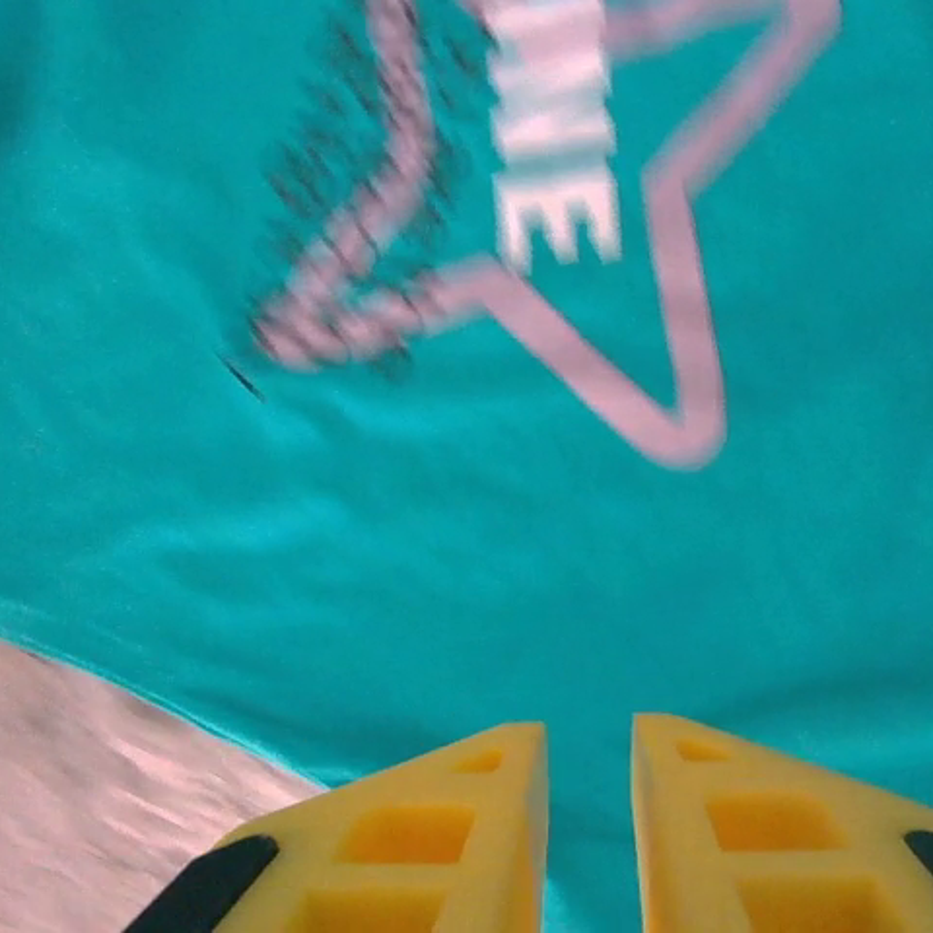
Operator: Sideways, where's the teal t-shirt at x=451, y=368 compared to the fingertips? No need to be exact.
Robot: left 0.04 meters
Operator: Along the gripper's pointing direction, how far is the fingertip plane from the teal t-shirt at x=451, y=368? No need to be exact.
Robot: 0.13 meters
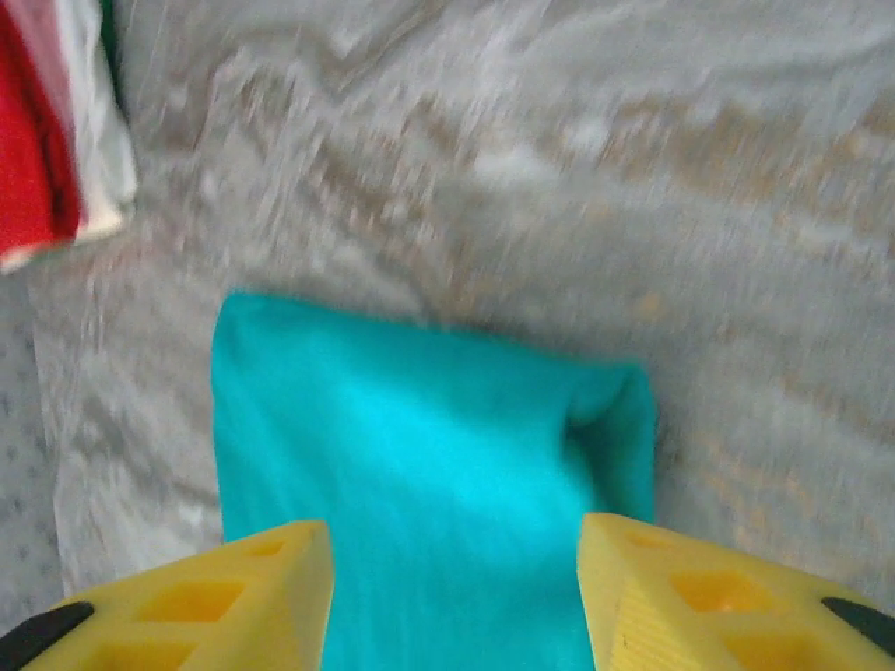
Operator: Along the gripper's pointing direction, how far is the fingertip plane from the teal cloth at x=452, y=455? No need to be exact.
Robot: 0.08 meters
